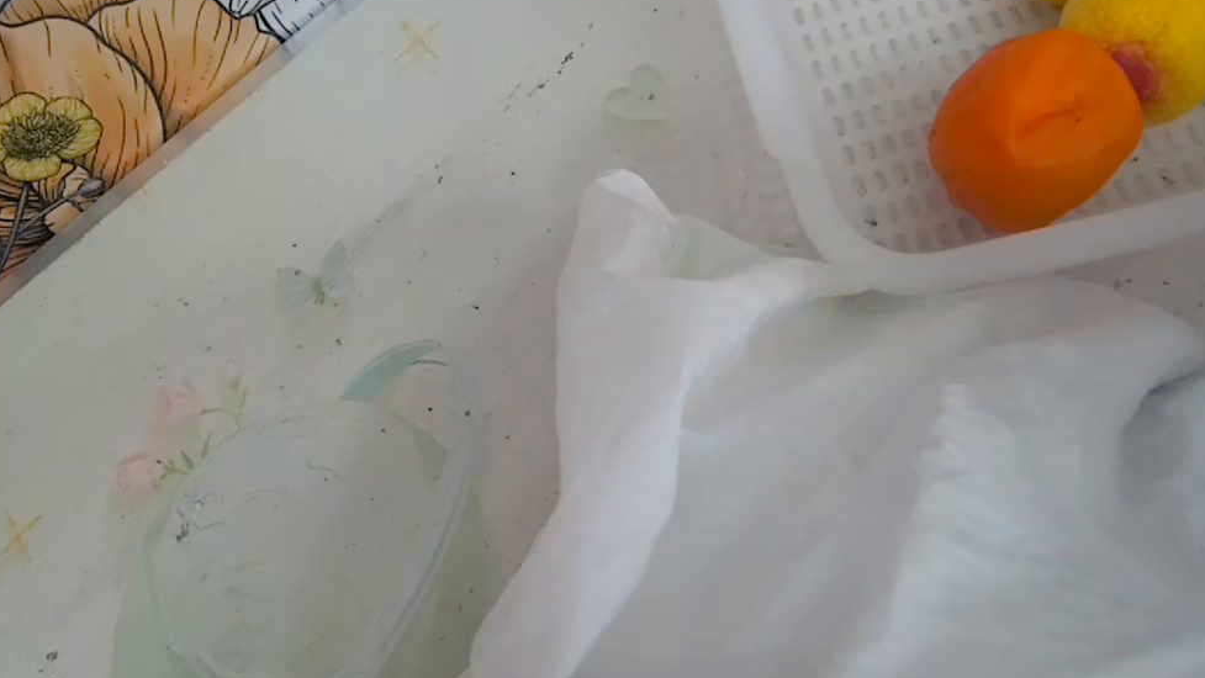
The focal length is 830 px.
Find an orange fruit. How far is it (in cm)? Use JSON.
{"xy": [1042, 118], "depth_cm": 32.5}
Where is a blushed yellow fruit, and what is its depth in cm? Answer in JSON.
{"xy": [1157, 6], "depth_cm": 33.5}
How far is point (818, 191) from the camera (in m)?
0.30
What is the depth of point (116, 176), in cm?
52.5
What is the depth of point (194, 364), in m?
0.45
